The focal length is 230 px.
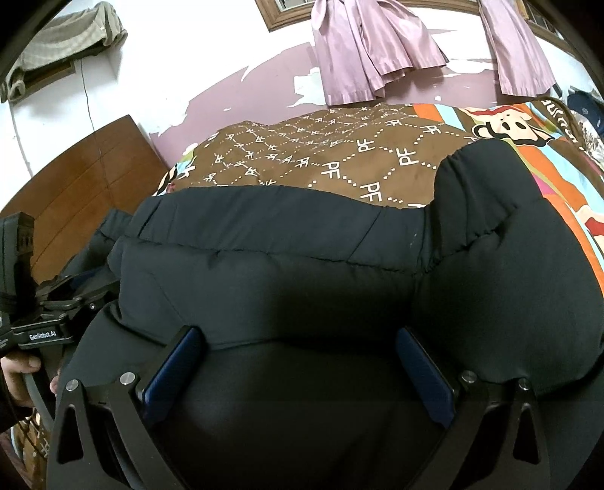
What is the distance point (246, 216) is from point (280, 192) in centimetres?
2.8

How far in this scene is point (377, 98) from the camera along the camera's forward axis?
26.39 inches

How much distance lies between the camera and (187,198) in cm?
15.0

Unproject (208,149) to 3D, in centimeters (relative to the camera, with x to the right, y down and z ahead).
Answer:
(-29.6, -37.8, 66.5)

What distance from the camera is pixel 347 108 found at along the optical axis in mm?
734

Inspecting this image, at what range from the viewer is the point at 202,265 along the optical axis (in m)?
0.129

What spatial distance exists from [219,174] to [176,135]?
0.913 metres

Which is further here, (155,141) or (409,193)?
(155,141)

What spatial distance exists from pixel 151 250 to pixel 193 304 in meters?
0.051

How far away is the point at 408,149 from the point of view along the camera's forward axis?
260 millimetres

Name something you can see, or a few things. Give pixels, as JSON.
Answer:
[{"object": "wooden headboard", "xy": [83, 181]}]

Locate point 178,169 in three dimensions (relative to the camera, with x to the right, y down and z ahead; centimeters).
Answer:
(-47.4, -37.2, 78.1)

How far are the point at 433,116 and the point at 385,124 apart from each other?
1.108 ft

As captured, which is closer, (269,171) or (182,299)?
(182,299)

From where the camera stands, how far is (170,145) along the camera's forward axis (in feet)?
3.440

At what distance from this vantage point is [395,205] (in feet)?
0.758

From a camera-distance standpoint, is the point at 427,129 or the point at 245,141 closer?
the point at 427,129

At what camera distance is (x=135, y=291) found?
0.130 metres
